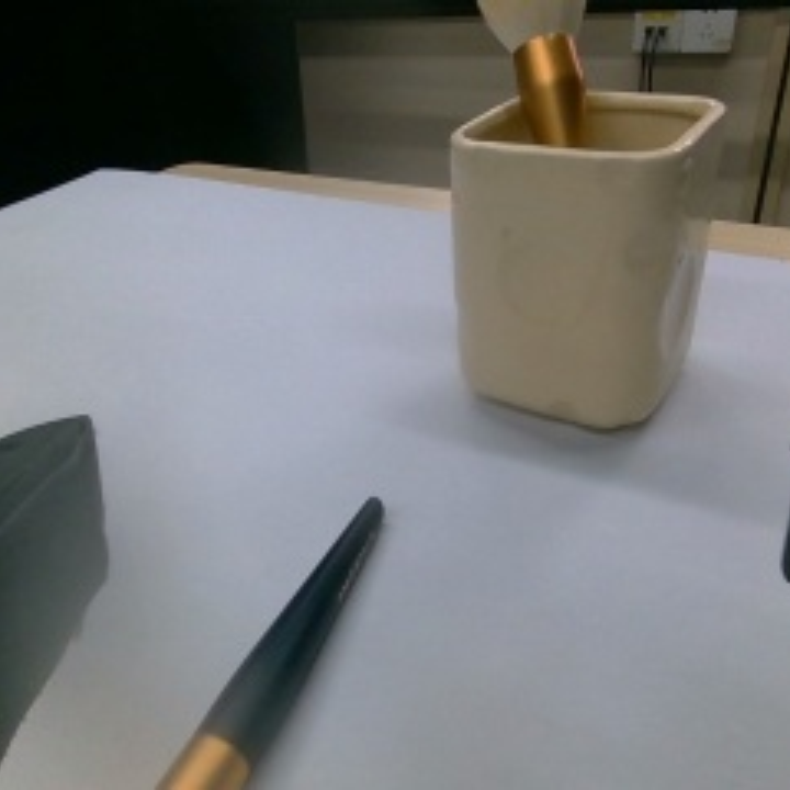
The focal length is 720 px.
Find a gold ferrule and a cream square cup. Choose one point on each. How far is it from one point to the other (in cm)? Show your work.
Gold ferrule: at (544, 57), depth ~ 26.8 cm
Cream square cup: at (580, 222), depth ~ 23.1 cm
Gap in the image plane ~ 7.1 cm
Depth gap = 26.8 - 23.1 = 3.7 cm
Total distance = sqrt(gap in the image plane**2 + depth gap**2) = sqrt(7.1**2 + 3.7**2) = 8.0 cm
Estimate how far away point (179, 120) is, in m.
1.311
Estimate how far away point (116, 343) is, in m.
0.382
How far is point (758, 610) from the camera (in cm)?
20.4
